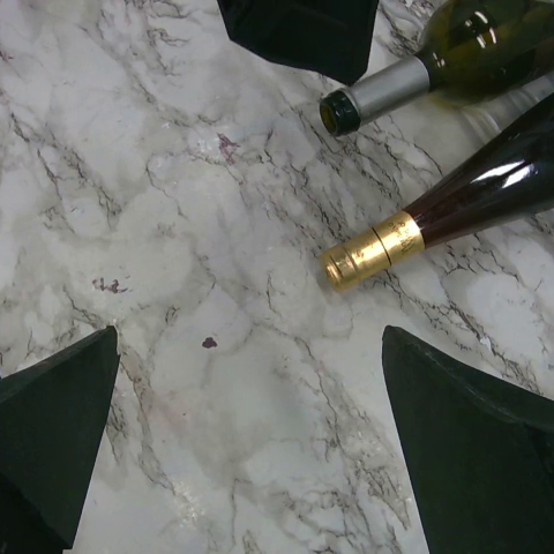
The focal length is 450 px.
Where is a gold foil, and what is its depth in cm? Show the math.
Location: (391, 241)
Endpoints: (327, 274), (418, 227)
Span in pixels = √((418 - 327)² + (274 - 227)²) = 102 px
Actual span ≈ 6.4 cm
Distance = focal length · actual span / span in pixels = 450 · 6.4 / 102 = 28.2 cm
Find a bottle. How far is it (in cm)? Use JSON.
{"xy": [484, 46], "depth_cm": 28.3}
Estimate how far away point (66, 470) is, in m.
0.11
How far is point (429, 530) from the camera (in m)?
0.11
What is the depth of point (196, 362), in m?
0.31
